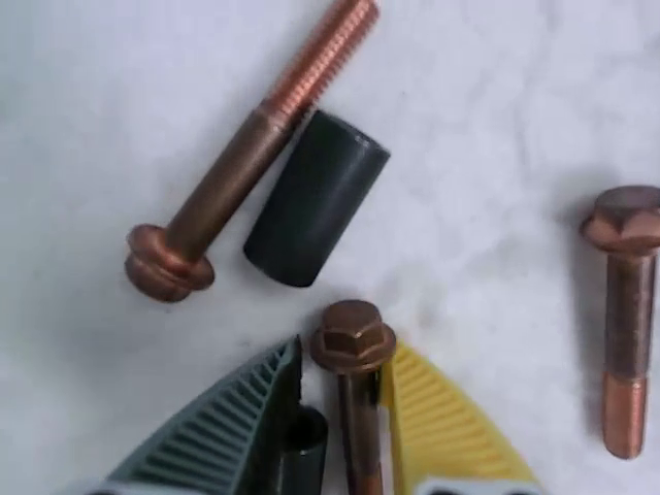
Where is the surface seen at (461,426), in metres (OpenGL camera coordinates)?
(0.025, -0.034, -0.090)

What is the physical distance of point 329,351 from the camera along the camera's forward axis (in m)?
0.11

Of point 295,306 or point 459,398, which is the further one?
point 295,306

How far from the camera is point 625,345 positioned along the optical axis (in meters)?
0.12

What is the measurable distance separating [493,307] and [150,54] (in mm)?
101

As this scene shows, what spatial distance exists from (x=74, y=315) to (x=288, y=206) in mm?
71

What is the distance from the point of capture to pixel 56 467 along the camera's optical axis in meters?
0.15

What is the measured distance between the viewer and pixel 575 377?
5.13 inches

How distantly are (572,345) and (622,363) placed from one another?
0.01 metres

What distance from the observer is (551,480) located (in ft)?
0.48

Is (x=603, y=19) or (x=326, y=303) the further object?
(x=326, y=303)

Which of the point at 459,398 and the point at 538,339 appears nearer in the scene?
the point at 459,398

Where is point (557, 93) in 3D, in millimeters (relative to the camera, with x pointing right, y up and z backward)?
(49, 33, -101)

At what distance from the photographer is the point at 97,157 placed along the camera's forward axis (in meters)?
0.11

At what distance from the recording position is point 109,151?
106 millimetres

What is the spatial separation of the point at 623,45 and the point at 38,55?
4.83 inches

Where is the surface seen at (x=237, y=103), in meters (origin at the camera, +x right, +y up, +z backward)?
(-0.020, 0.031, -0.102)

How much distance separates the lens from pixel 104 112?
0.338 ft

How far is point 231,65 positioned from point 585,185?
0.08 metres

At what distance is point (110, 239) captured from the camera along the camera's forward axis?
0.12 meters
